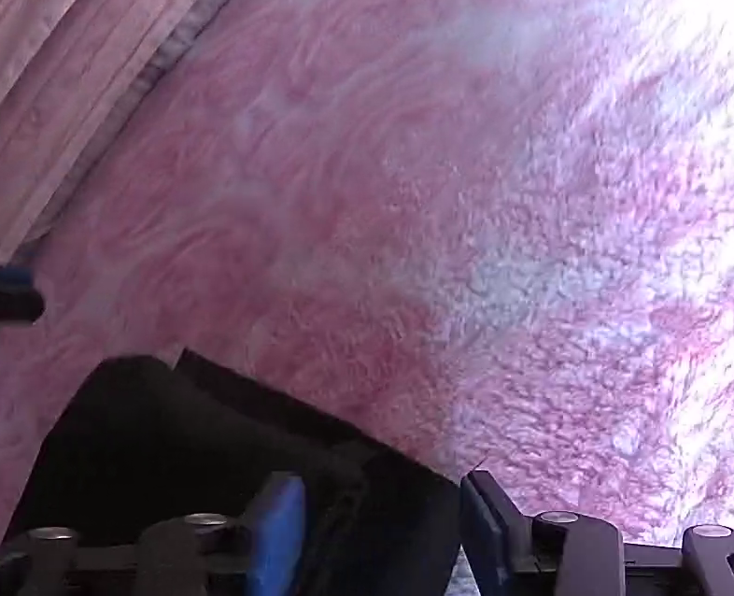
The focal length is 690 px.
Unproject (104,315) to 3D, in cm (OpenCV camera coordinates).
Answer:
(-18.4, 1.1, 47.3)

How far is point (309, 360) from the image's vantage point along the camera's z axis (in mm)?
340

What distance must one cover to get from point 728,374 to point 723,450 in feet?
0.088

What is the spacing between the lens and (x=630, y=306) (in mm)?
252

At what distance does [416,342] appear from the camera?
0.306 m

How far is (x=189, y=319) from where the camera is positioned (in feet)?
1.347

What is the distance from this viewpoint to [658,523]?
0.207 metres

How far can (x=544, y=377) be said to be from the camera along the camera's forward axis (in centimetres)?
26.0

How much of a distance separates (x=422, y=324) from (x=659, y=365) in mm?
109

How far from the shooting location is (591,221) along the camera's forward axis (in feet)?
0.917

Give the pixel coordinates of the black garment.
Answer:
(209, 449)

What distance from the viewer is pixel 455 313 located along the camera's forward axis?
300 mm

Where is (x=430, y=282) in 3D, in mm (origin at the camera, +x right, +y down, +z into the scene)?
(28, -7, 319)

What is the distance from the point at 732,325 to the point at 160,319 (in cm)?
32.7

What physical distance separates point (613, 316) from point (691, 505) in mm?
79
